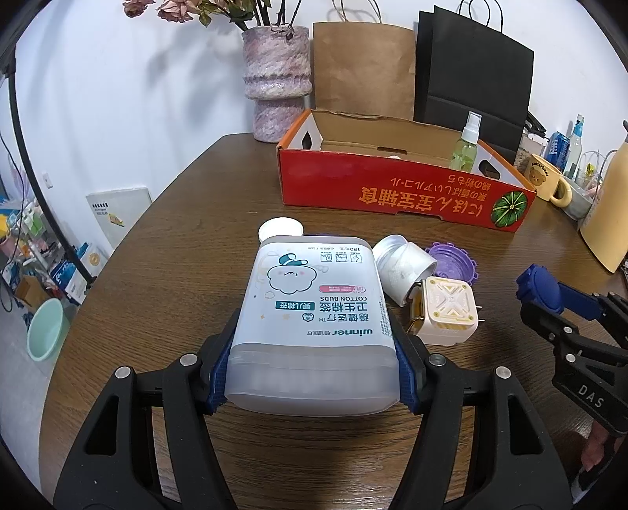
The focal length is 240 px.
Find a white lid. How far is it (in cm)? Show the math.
Location: (280, 227)
Edges: (258, 232), (301, 224)
Size in the image = sqrt((301 - 258)^2 + (232 - 224)^2) = 44 px
Physical size ≈ 4.1 cm
Distance = focal length * physical size / size in the image = 240 * 4.1 / 44 = 22.4 cm
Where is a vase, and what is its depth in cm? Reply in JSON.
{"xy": [274, 78], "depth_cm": 33.5}
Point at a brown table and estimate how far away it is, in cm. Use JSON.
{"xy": [188, 254], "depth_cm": 21.7}
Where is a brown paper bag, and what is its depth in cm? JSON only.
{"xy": [361, 67], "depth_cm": 35.7}
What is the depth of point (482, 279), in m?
0.193
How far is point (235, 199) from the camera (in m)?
0.287
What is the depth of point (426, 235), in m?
0.239
